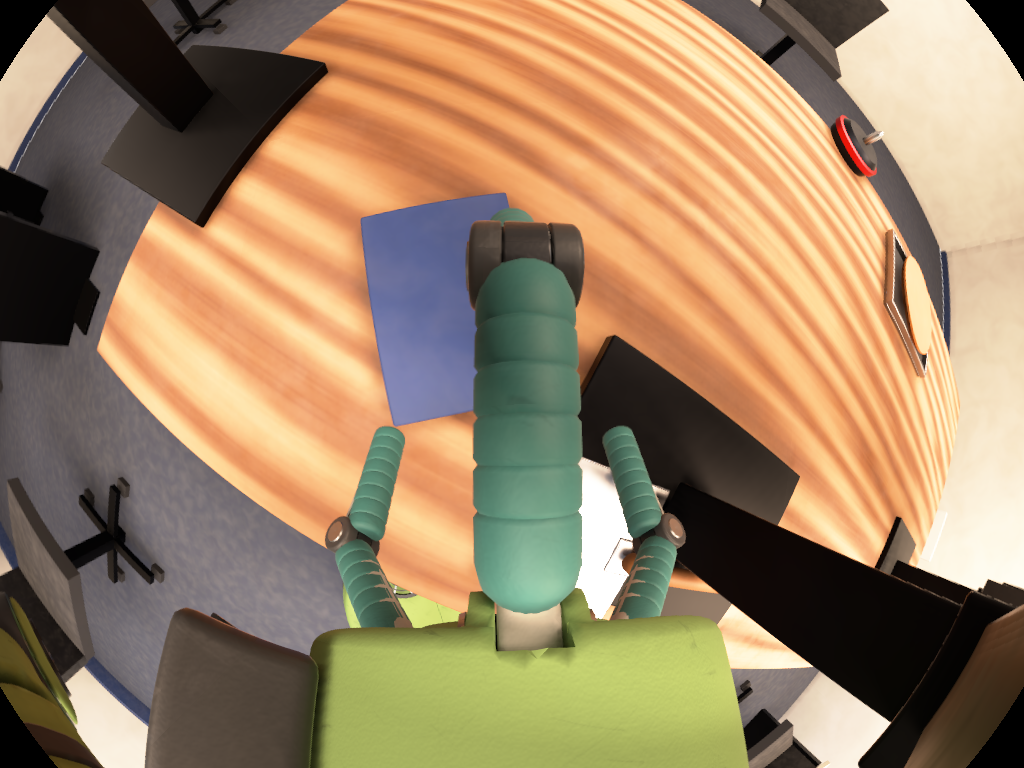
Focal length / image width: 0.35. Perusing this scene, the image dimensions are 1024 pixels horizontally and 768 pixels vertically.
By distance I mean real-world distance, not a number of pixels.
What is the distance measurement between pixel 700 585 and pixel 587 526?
0.362 feet

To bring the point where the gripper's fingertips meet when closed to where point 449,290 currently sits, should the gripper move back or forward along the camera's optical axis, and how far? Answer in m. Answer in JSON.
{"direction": "forward", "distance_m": 0.084}

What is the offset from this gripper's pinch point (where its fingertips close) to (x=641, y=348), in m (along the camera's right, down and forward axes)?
(0.099, -0.027, 0.124)

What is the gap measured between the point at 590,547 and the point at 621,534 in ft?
0.082

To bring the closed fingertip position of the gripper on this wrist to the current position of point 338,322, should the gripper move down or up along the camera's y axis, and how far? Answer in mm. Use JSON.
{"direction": "up", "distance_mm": 42}

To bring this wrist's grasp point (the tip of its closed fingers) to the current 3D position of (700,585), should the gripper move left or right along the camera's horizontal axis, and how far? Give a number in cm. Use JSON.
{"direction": "right", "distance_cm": 14.9}

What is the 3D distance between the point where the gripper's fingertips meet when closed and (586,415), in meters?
0.117

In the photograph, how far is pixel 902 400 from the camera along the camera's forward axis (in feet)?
1.116

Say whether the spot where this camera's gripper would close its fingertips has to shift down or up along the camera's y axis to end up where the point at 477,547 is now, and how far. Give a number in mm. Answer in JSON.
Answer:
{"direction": "down", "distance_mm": 19}

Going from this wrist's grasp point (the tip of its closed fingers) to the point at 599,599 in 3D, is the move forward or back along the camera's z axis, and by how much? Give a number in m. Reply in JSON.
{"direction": "forward", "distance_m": 0.106}

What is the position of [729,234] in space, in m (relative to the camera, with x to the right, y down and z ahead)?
(0.200, -0.137, 0.268)

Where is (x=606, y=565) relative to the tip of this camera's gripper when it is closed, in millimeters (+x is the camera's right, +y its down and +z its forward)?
(72, 134, 104)

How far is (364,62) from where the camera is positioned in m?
0.213

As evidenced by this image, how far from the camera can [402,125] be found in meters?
0.223

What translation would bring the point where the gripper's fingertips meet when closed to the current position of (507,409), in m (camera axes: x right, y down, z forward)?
(0.002, 0.003, -0.091)

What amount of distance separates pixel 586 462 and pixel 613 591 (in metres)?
0.113

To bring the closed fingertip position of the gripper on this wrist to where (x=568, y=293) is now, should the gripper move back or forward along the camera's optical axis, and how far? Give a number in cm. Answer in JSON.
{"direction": "back", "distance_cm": 8.6}

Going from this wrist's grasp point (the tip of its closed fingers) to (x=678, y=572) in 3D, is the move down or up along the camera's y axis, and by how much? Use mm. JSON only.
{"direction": "down", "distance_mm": 139}

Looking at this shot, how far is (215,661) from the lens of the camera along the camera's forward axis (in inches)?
0.91

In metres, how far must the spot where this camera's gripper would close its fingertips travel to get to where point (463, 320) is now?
0.099
